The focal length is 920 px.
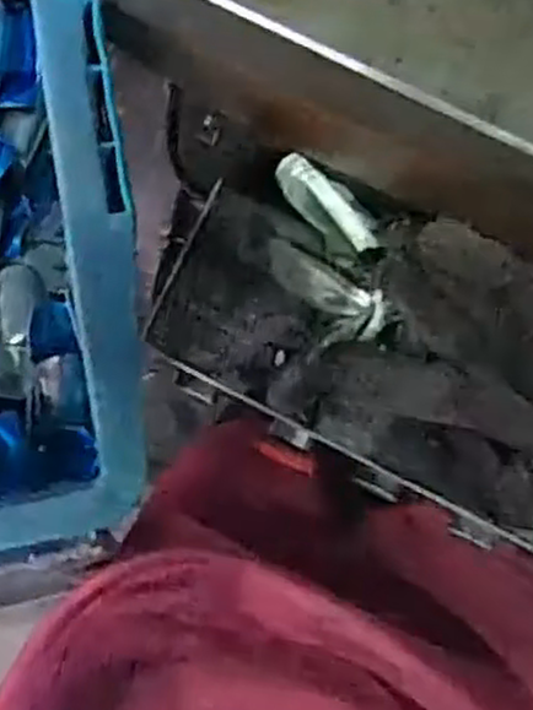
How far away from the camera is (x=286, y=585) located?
1.898 ft

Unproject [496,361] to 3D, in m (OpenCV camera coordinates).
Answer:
(0.113, 0.001, 0.471)

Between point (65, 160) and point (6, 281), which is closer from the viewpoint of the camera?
point (65, 160)

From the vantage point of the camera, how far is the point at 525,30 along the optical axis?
14.60 inches

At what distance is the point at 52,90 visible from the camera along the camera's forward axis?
0.386m

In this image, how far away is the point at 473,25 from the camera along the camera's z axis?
0.369 meters

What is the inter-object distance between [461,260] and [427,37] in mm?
128

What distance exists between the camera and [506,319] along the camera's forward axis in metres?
0.468

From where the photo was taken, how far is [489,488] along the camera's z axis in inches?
19.27

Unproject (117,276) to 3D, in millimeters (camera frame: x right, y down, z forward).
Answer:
(-63, -33, 384)

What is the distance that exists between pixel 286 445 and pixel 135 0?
276mm

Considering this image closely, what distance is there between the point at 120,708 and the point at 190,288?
220mm

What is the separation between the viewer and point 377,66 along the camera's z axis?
0.366 metres

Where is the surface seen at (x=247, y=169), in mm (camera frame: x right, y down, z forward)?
(-11, -105, 513)

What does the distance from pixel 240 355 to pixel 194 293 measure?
40mm

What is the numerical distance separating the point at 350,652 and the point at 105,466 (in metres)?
0.248

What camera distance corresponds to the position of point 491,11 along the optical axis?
0.370m

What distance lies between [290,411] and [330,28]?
20.4 cm

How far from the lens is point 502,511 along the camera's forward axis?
1.615ft
